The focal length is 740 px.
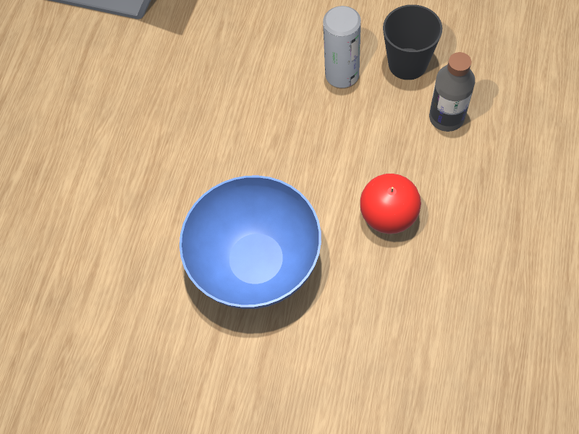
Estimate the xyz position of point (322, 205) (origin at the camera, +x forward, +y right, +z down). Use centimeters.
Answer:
(106.4, 4.7, -1.6)

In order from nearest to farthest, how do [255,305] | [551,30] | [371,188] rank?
[255,305], [371,188], [551,30]

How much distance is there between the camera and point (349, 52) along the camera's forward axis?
1062 millimetres

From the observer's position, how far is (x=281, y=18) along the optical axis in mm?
1208

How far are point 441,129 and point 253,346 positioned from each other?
1.389ft

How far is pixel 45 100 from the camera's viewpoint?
1.173 meters

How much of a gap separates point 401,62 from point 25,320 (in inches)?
25.65

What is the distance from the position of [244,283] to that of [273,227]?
0.296 feet

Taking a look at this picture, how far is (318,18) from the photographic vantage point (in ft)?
3.945

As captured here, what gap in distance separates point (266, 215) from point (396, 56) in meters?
0.303

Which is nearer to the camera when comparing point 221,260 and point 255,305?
point 255,305

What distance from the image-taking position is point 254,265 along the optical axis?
102.8 centimetres

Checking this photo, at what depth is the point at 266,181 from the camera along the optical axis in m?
1.008

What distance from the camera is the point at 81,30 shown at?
1.226m

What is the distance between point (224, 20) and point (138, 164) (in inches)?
11.42

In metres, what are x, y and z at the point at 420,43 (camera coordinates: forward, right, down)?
(1.143, 0.202, -0.269)

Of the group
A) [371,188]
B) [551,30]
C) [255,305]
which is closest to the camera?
[255,305]

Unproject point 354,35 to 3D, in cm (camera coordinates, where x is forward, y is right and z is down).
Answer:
(103.1, 9.0, -25.4)

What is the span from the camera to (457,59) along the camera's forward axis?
987 millimetres

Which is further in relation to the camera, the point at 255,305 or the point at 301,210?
the point at 301,210

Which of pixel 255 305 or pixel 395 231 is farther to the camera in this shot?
pixel 395 231

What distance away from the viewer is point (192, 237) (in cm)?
100.3

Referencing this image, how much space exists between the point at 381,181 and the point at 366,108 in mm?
176
